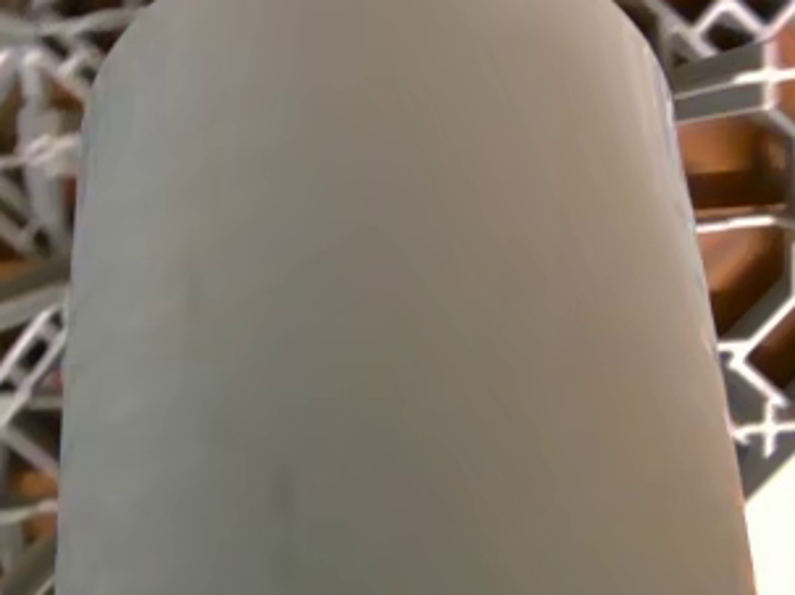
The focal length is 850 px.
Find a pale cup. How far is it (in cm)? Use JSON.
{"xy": [392, 407], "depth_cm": 6.4}
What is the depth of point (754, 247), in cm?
26.5
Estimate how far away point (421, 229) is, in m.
0.068
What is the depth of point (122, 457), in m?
0.072
